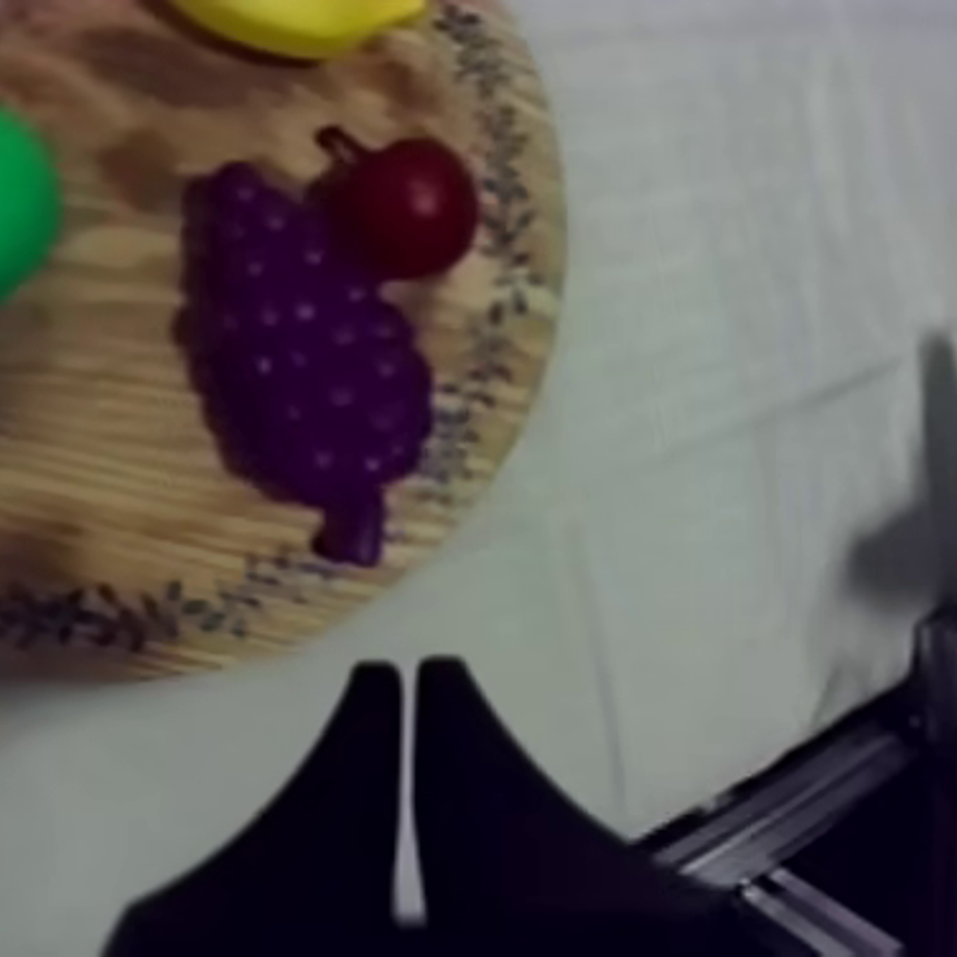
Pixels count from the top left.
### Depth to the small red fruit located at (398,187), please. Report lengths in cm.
31.1cm

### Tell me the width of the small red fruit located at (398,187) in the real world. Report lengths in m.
0.050m

